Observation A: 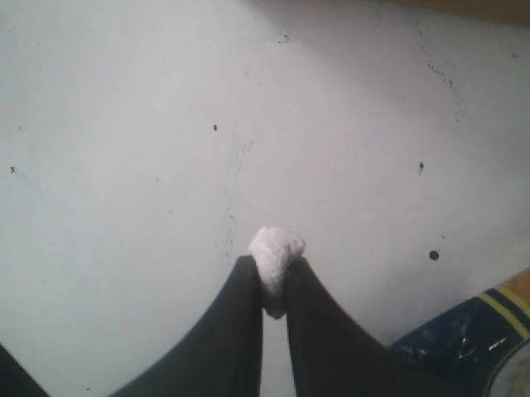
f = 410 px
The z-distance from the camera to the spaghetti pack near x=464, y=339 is 16.4 centimeters.
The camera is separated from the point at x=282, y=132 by 20.9 centimeters.
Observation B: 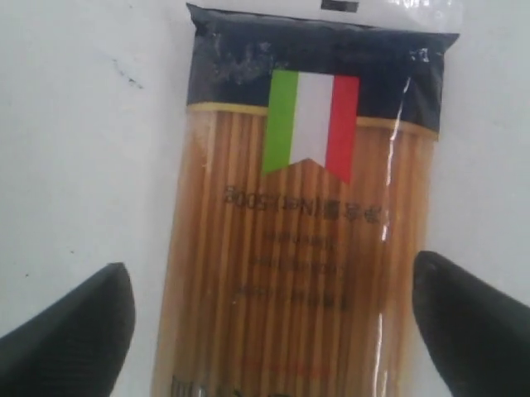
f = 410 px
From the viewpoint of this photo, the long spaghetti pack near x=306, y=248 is 13.1 centimeters away.
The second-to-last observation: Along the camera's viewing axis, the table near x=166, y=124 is 21.9 centimeters out.
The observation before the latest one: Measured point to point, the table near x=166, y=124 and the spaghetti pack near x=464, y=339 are 17.1 centimeters apart.
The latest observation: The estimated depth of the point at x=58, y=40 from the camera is 16.5 centimeters.
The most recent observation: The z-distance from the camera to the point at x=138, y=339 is 15.5 centimeters.
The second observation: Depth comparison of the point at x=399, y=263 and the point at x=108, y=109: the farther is the point at x=108, y=109.
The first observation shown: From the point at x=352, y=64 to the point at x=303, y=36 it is 2.9 centimeters.
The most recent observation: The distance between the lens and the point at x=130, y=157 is 16.0 centimeters.
